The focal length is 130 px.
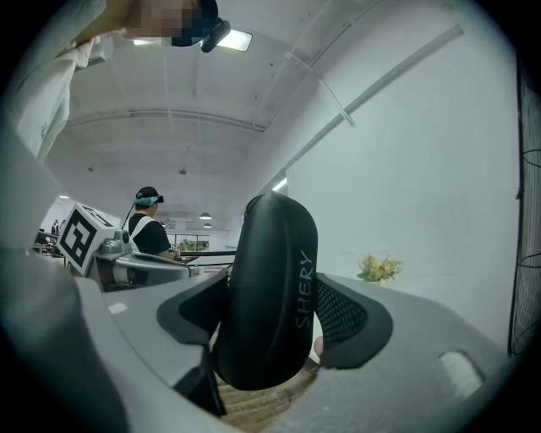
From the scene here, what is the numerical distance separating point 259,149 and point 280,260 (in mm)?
2789

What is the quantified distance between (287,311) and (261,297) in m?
0.02

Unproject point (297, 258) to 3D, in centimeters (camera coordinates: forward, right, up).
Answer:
(9.8, 2.1, -3.5)

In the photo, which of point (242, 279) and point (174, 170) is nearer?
point (242, 279)

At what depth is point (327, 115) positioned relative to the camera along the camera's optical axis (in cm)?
92.9

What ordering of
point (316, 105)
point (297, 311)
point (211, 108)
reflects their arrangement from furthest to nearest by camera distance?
point (211, 108)
point (316, 105)
point (297, 311)

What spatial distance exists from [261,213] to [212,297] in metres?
0.08

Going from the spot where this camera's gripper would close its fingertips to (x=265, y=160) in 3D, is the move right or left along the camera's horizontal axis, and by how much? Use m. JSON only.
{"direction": "left", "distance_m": 0.104}

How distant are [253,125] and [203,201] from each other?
15.205 ft

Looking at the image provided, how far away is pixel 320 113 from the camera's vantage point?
3.288 feet

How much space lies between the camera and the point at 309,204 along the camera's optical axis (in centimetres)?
122.0

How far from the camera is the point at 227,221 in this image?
6.20m

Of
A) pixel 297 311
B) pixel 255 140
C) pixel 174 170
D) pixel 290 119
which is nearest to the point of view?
pixel 297 311

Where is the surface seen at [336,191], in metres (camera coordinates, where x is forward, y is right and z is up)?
(0.936, 0.518, 0.179)

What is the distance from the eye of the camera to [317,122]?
1.05 meters

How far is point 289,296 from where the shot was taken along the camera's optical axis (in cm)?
8.7

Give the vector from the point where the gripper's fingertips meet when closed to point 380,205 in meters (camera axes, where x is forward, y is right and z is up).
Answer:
(0.520, 0.662, 0.103)

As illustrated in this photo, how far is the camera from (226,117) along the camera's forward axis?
6.254ft

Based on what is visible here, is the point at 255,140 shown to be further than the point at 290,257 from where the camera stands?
Yes

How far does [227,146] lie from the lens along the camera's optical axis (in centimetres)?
286.6

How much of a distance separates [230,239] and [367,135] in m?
6.22

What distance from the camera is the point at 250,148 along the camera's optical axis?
3.02 metres

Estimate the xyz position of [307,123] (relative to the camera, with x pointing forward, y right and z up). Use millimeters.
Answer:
(1188, 390, 976)

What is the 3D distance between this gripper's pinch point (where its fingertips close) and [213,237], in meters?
6.93

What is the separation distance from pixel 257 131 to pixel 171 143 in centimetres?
212.4

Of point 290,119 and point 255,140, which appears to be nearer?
point 290,119

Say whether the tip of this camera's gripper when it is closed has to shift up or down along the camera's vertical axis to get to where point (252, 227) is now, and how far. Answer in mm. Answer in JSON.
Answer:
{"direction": "up", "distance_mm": 42}
